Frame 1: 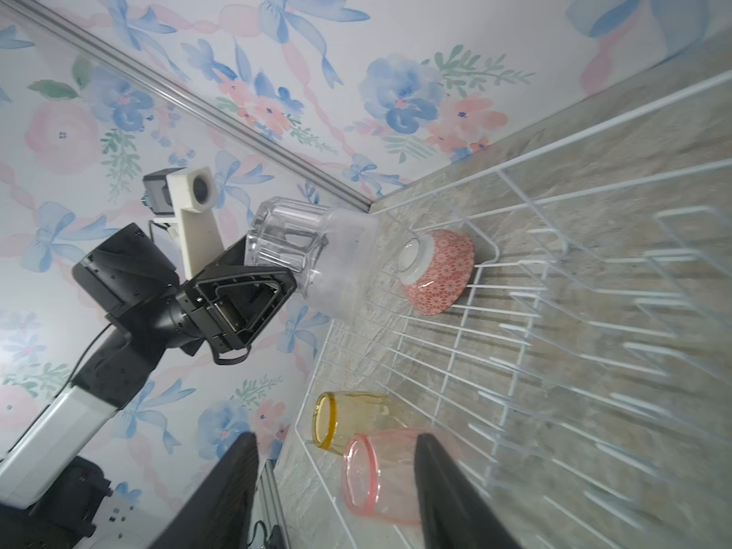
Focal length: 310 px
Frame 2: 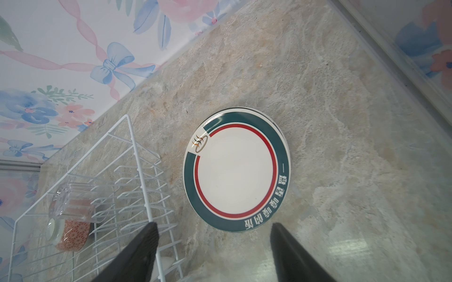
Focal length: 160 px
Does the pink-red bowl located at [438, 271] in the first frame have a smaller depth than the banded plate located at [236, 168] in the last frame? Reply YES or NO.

NO

